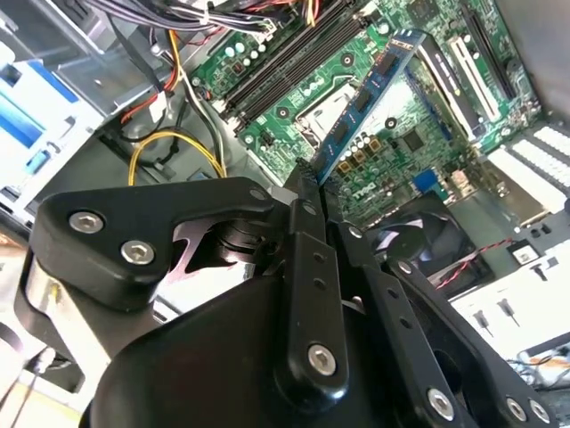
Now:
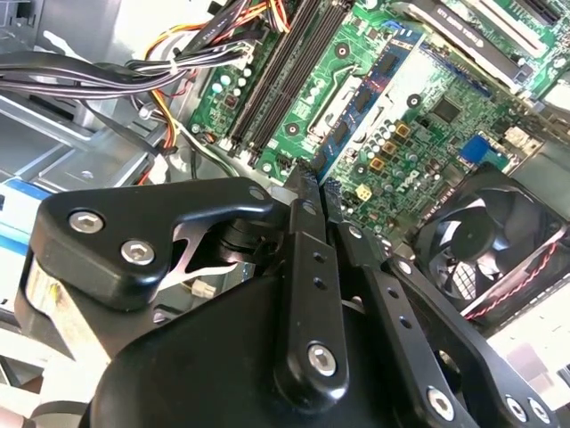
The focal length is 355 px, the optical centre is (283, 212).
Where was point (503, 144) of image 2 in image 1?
[447, 183]
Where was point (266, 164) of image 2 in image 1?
[249, 136]
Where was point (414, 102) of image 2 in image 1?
[391, 124]
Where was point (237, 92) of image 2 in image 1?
[246, 62]
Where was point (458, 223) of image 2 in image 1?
[396, 234]
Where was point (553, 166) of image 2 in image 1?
[479, 209]
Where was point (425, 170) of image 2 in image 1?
[381, 185]
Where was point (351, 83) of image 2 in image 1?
[346, 90]
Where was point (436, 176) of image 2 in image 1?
[389, 193]
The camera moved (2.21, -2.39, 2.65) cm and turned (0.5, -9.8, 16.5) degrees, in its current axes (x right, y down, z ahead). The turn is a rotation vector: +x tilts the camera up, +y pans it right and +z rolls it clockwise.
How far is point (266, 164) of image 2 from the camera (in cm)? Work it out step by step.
In image 1: (249, 136)
Lens distortion: small
With the camera's turn undone = (249, 136) rotated by (-0.5, 9.8, -16.5) degrees = (289, 144)
Disparity in x = 289 - 266 = 23 px
Pixels from centre = 289 - 283 = 6 px
Depth = (focal length × move right - pixels from centre × move ahead) / disparity = (355 × 2.21 - 6 × 2.65) / 23 = (784.55 - 15.9) / 23 = 768.65 / 23 = 33.4 cm
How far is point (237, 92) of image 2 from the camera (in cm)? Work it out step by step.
In image 1: (246, 62)
Lens distortion: small
With the camera's turn undone = (246, 62) rotated by (-0.5, 9.8, -16.5) degrees = (266, 75)
Disparity in x = 266 - 237 = 29 px
Pixels from centre = 266 - 283 = -17 px
Depth = (focal length × move right - pixels from centre × move ahead) / disparity = (355 × 2.21 - (-17) × 2.65) / 29 = (784.55 - (-45.05)) / 29 = 829.6 / 29 = 28.6 cm
